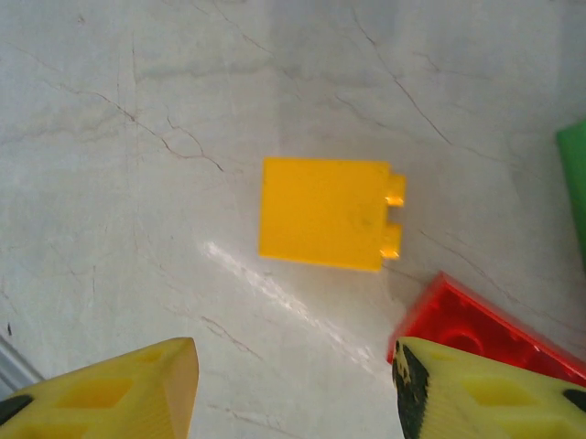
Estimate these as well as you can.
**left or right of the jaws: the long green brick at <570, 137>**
Right!

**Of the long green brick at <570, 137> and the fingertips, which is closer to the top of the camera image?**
The long green brick at <570, 137> is nearer the top of the camera image than the fingertips.

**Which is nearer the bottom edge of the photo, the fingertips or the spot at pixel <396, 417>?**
The spot at pixel <396, 417> is nearer the bottom of the photo than the fingertips.

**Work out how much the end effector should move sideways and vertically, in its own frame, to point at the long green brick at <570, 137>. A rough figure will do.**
Move 8 centimetres to the right and 5 centimetres up.

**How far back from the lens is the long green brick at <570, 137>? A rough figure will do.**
About 10 centimetres from the camera.

